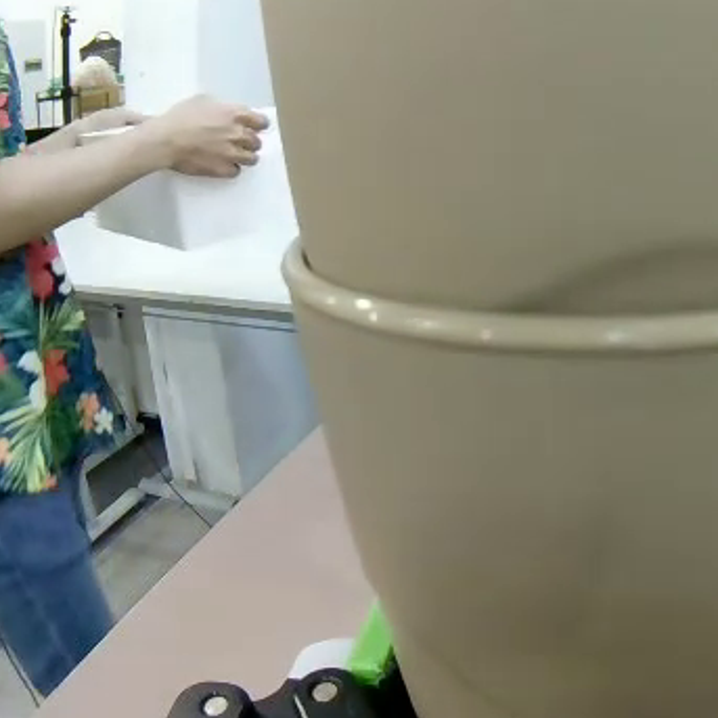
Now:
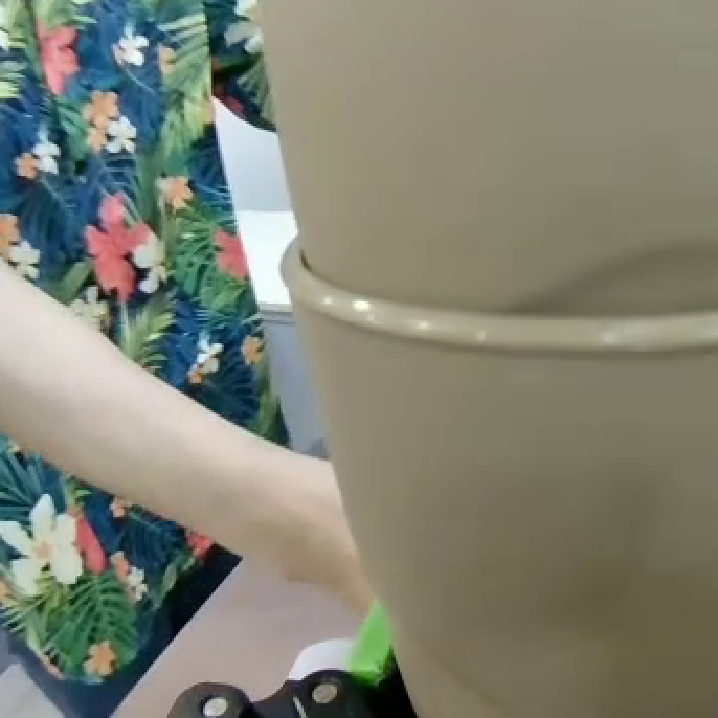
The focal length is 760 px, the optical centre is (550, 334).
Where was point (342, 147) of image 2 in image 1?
on the gripper
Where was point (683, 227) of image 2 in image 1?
moved
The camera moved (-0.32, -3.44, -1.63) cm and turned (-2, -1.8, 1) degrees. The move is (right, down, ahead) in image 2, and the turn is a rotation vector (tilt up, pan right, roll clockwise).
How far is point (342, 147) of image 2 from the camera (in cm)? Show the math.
In image 1: it moves with the camera, so can't triangulate
Depth by eye: about 6.2 cm
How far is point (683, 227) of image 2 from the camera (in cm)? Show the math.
In image 1: it moved, so can't triangulate
Depth by eye: about 5.8 cm
